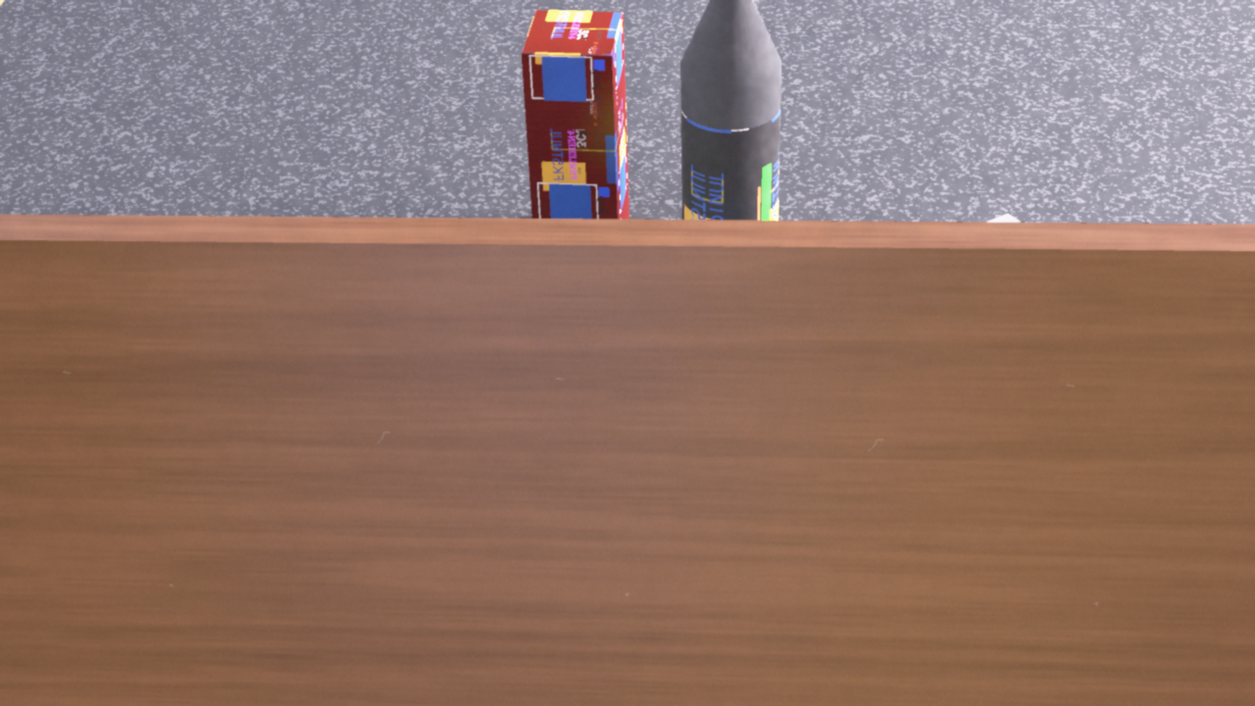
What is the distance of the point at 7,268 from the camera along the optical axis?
79.7 centimetres

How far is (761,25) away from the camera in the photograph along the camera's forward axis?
1.406m

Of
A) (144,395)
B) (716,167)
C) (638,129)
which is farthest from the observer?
(638,129)

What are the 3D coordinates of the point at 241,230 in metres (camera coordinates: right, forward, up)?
(-0.160, 0.789, 0.051)

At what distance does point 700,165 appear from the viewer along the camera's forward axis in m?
1.451

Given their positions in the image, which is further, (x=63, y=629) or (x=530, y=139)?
(x=530, y=139)

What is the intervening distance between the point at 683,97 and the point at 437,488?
64.7cm

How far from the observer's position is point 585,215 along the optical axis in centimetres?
152.6

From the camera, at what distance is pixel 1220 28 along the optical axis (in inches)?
73.29

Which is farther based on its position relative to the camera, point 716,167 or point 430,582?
point 716,167

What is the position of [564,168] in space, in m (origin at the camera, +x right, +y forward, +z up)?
(-0.050, 1.503, 0.146)

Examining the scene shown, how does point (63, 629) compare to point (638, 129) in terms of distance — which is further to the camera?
point (638, 129)

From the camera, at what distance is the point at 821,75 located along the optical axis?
1805 mm

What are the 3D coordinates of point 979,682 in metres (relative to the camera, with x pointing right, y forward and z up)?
(0.168, 0.908, -0.157)

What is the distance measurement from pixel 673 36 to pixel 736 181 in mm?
467

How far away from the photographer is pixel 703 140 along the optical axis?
1.436 metres

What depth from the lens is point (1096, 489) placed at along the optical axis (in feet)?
2.736

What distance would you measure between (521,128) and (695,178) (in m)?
0.321

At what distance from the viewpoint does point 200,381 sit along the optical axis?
0.827 metres

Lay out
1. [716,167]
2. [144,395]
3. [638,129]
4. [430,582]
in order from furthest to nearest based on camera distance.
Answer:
[638,129] → [716,167] → [430,582] → [144,395]

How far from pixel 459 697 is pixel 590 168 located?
2.132 feet

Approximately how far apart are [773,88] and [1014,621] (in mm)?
630

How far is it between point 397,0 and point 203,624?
1.158m
